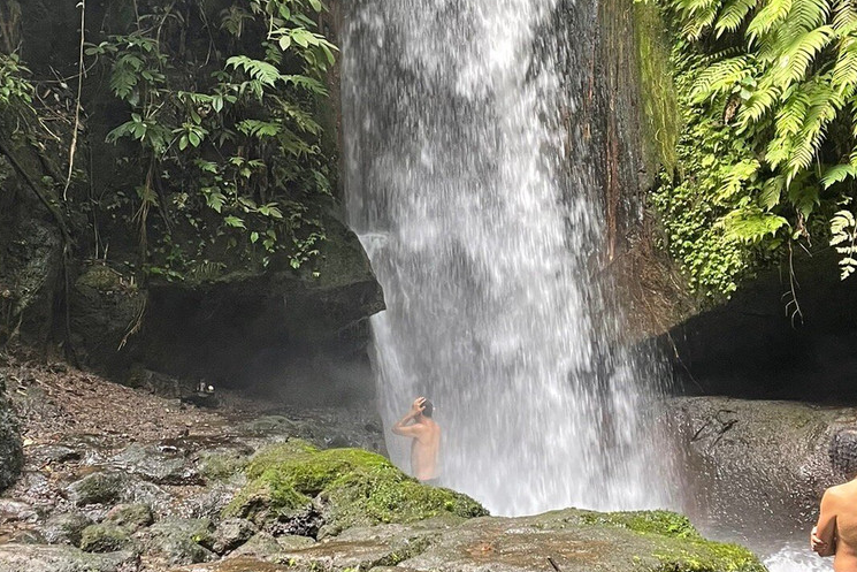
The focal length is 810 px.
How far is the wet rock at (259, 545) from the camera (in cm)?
382.8
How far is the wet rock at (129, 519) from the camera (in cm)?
420.7
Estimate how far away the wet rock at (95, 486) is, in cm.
471.9
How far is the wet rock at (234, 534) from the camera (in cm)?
401.2
